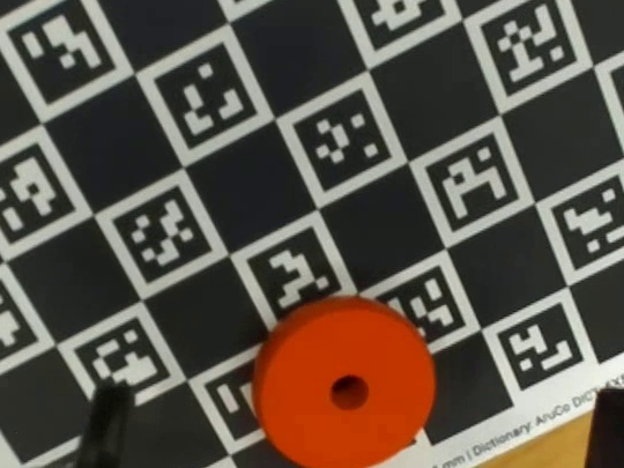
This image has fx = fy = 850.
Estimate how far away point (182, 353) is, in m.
0.177
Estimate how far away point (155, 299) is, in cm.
17.3
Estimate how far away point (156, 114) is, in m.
0.162
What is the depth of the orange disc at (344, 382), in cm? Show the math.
Real size ≈ 3.6 cm
Endpoints: (261, 424), (423, 343)
Size in pixels = √((423 − 261)² + (424 − 343)²) = 181 px
Distance from the camera = focal length × real size ÷ size in pixels = 850 × 3.6 ÷ 181 = 16.9 cm
